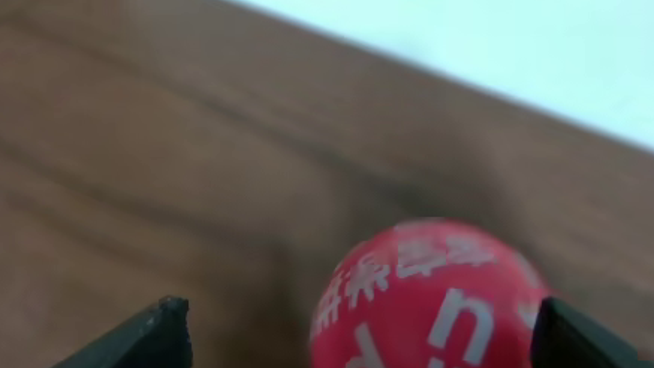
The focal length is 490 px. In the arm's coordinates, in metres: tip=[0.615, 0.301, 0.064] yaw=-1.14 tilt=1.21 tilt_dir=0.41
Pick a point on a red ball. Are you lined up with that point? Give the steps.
Red ball: pixel (428, 322)
Spot straight below the gripper: (348, 336)
Gap right in the image ≈ 0.016 m
Gap up in the image ≈ 0.001 m
Image right, in the arm's axes = (cos(yaw), sin(yaw)) = (cos(-1.14), sin(-1.14)) = (0.418, -0.909)
Image up, in the arm's axes = (-sin(yaw), cos(yaw)) = (0.909, 0.418)
Move = gap right · image right + gap up · image up = 0.016 · (0.418, -0.909) + 0.001 · (0.909, 0.418) = (0.008, -0.014) m
Target = tip + move = (0.615, 0.301) + (0.008, -0.014) = (0.623, 0.287) m
Distance to move = √(0.008² + (-0.014)²) = 0.016 m
Lined up (within 0.02 m)? 0.016 < 0.02, so yes
